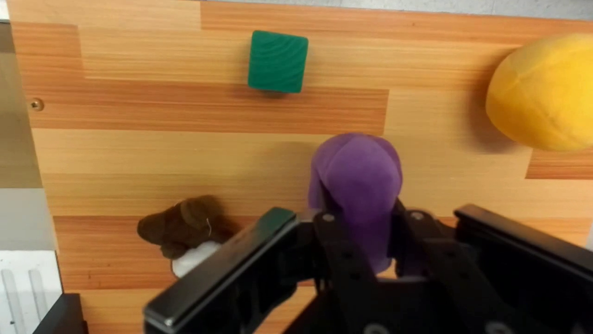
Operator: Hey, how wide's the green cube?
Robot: 3.0 cm
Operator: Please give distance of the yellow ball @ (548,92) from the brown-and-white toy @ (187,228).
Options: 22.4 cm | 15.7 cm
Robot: 22.4 cm
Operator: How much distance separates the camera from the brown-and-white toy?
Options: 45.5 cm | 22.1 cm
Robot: 22.1 cm
